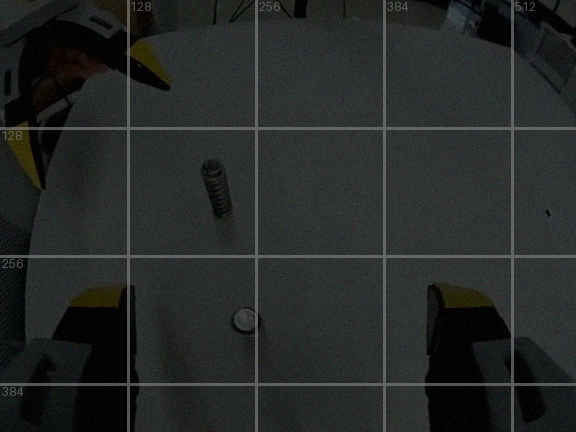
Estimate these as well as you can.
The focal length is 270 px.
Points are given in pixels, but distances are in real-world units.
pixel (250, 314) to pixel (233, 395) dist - 8 cm
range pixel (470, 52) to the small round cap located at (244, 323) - 72 cm
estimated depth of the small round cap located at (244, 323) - 12 cm
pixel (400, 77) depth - 36 cm
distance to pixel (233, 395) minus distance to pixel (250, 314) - 2 cm
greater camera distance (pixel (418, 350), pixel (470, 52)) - Pixel (470, 52)
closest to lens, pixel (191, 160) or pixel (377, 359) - Pixel (377, 359)
